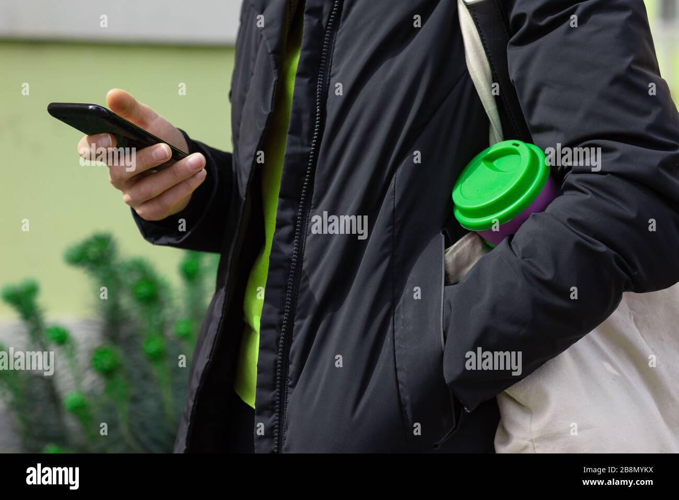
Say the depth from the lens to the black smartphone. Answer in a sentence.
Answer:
The z-distance from the camera to the black smartphone is 34.9 inches.
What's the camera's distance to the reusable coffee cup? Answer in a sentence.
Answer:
In this image, the depth of the reusable coffee cup is roughly 32.2 inches.
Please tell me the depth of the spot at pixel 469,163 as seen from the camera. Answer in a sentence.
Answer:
The camera sees the spot at pixel 469,163 at a depth of 33.4 inches.
